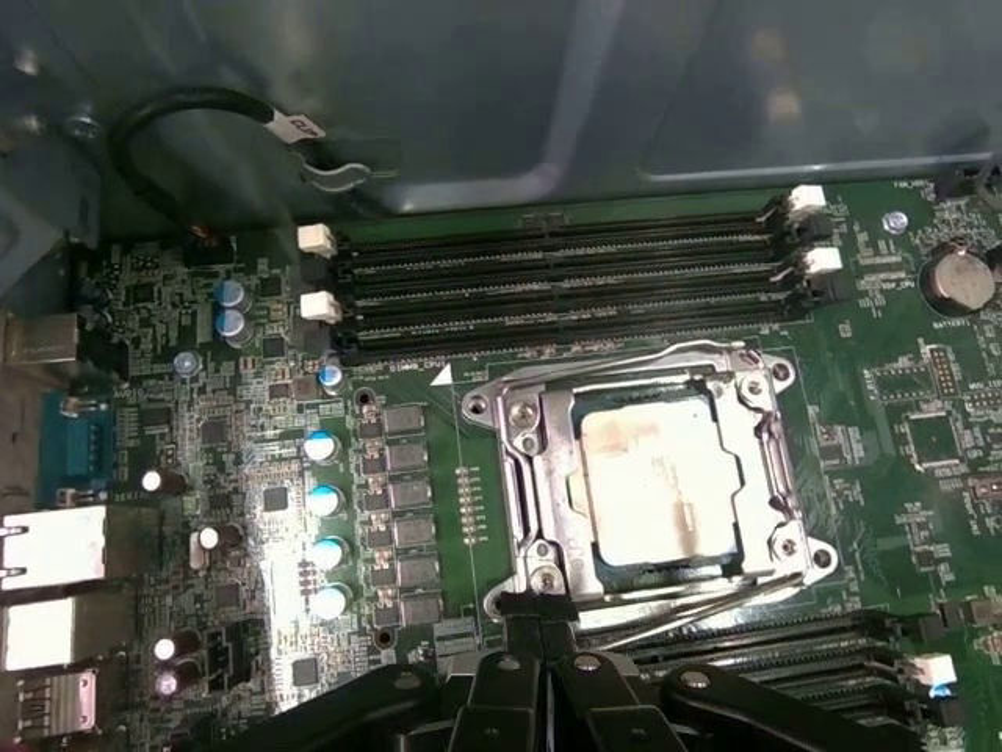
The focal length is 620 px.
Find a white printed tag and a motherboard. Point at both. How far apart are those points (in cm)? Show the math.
White printed tag: at (293, 129), depth ~ 15.3 cm
Motherboard: at (353, 489), depth ~ 17.6 cm
Offset across the image ~ 9.4 cm
Depth offset = 17.6 - 15.3 = 2.3 cm
Distance = sqrt(offset across the image**2 + depth offset**2) = sqrt(9.4**2 + 2.3**2) = 9.7 cm
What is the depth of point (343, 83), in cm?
14.4
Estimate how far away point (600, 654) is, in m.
0.118
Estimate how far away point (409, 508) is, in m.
0.175
